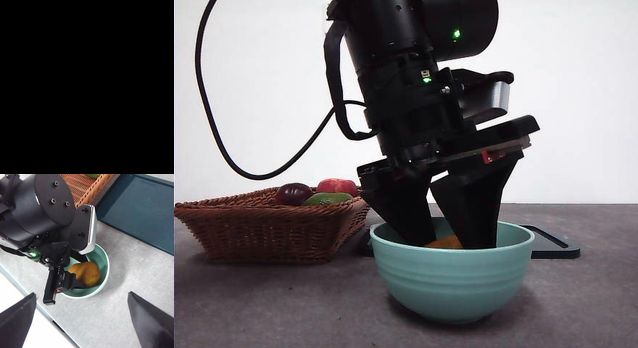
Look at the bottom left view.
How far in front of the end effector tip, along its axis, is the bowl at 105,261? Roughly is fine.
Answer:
21 centimetres.
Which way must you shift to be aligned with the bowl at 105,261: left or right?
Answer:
Right.
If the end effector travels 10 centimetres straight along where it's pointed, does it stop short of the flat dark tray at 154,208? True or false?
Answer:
True.
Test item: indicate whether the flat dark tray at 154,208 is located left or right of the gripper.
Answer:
Right.
